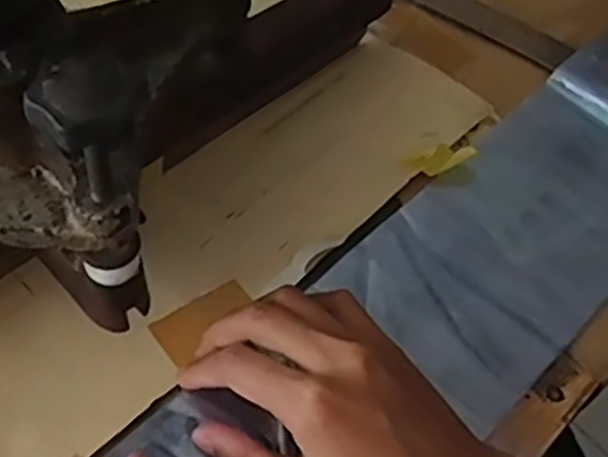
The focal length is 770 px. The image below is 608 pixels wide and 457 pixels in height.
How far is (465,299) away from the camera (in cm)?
38.3

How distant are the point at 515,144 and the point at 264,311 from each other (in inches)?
7.68

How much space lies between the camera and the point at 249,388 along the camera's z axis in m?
0.307

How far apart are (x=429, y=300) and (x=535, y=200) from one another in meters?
0.088

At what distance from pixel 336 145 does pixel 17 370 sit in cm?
20.6

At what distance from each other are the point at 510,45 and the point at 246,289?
24.0cm

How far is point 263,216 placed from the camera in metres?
0.405

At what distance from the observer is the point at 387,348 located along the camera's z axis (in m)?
0.338

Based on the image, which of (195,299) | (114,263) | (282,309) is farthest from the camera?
(195,299)

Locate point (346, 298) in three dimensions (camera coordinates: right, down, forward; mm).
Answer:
(18, 30, 345)

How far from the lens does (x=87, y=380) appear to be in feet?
1.134

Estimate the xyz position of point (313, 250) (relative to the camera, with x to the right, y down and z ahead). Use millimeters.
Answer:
(4, 10, 388)

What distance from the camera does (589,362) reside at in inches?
15.02

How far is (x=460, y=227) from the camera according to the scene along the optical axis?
40.9cm

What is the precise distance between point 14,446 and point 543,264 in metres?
0.262

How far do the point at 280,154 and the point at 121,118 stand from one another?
217 millimetres

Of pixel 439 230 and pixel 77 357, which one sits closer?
pixel 77 357

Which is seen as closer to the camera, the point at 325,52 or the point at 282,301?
the point at 282,301

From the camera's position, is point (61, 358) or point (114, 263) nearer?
point (114, 263)

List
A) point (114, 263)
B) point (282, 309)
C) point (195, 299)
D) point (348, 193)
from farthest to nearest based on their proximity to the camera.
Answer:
point (348, 193), point (195, 299), point (282, 309), point (114, 263)

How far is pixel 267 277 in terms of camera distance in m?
0.380

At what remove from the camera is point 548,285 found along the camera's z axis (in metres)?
0.394

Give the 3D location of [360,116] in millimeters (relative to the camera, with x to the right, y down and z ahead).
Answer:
(32, -66, 449)
